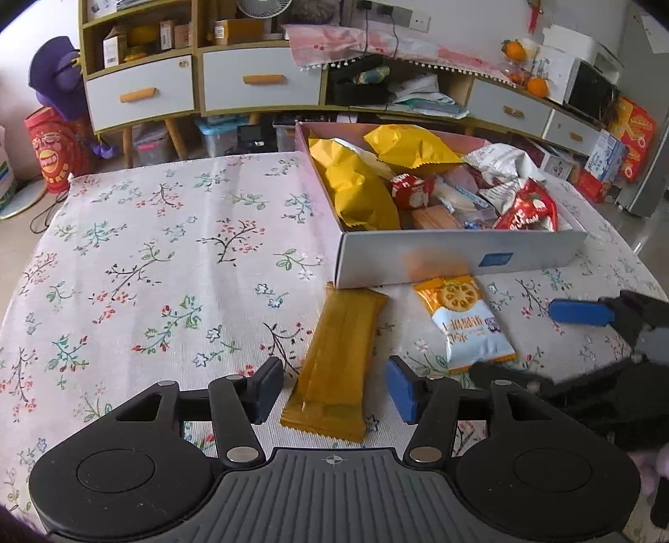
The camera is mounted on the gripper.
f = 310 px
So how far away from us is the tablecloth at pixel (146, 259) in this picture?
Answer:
Around 20.6cm
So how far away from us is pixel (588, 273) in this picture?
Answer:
Around 25.3cm
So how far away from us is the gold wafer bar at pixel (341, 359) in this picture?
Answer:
Around 15.5cm
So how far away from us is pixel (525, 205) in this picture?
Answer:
Around 20.5cm
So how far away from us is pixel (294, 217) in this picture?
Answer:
Around 25.3cm
